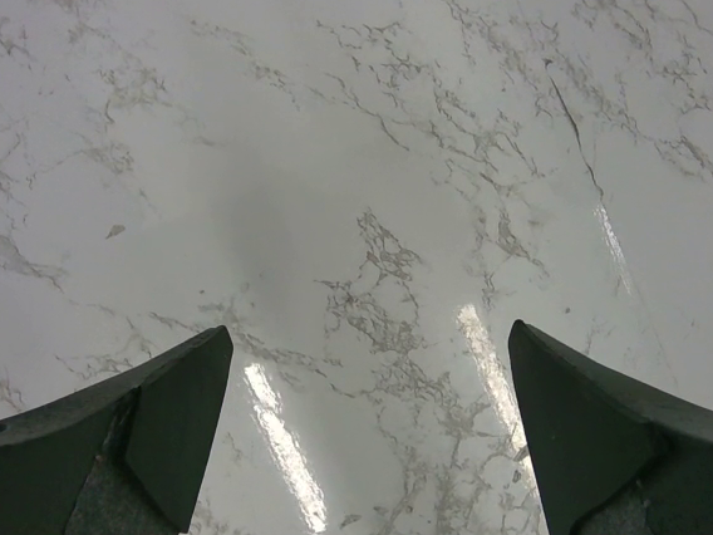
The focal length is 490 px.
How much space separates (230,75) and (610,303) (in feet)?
0.94

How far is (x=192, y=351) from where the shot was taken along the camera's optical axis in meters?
0.12

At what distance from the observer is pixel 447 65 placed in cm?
31.9

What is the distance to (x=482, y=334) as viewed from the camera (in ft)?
1.04

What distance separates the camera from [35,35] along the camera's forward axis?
297 mm

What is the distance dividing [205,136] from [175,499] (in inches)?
9.48

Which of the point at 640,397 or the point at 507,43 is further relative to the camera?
the point at 507,43

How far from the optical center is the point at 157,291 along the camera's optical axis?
0.983 feet

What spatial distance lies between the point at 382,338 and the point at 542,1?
0.25m

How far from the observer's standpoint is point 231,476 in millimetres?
301

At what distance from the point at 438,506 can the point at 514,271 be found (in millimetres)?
160

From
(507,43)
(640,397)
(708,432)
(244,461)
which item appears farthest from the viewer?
(507,43)

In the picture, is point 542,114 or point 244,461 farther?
point 542,114

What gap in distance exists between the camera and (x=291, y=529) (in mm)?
304

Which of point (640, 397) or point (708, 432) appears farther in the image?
point (640, 397)

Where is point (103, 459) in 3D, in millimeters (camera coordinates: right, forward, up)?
(-42, 81, -31)

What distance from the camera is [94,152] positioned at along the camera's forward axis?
0.30 meters

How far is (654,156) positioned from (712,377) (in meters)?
0.16

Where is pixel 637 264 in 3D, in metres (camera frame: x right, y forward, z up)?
(0.191, 0.328, 0.002)

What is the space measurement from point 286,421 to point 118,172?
0.18 metres

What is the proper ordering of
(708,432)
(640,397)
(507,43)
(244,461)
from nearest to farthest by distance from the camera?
(708,432) < (640,397) < (244,461) < (507,43)

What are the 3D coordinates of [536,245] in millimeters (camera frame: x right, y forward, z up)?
(119, 321, 15)

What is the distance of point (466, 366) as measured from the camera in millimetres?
316
